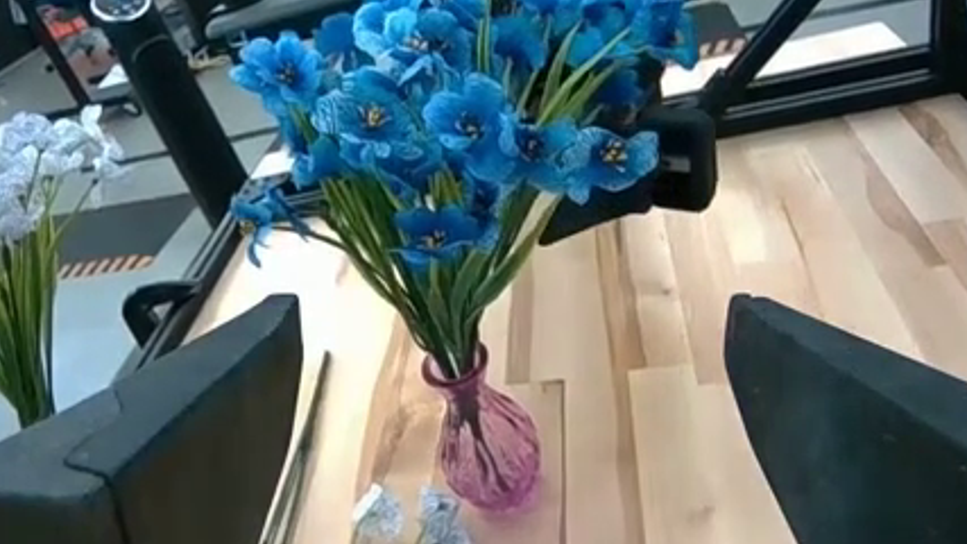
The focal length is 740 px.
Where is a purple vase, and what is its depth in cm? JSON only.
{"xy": [485, 436], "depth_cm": 41.0}
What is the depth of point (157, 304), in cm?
71.2
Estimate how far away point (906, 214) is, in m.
0.55
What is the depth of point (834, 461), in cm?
8.1
